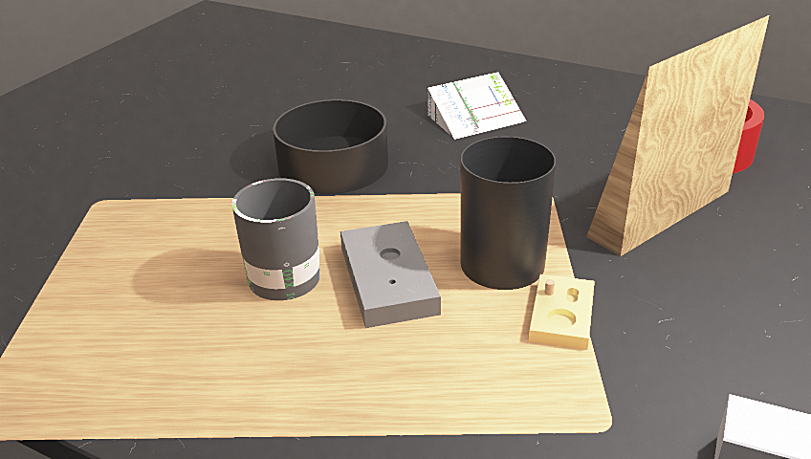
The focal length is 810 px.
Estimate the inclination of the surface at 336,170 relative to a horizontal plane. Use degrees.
90°
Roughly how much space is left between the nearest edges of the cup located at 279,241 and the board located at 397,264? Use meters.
0.023 m
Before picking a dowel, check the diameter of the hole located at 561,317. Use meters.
0.022 m
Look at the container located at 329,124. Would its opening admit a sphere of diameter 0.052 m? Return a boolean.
true
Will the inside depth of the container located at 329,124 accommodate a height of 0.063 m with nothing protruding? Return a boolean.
false
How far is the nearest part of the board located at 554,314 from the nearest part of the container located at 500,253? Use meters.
0.004 m
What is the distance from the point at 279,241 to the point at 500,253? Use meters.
0.173 m
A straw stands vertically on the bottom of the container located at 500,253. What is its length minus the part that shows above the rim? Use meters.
0.098 m
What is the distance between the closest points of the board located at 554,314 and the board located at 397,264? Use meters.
0.071 m
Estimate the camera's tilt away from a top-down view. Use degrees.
55°
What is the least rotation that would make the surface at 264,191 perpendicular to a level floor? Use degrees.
0°
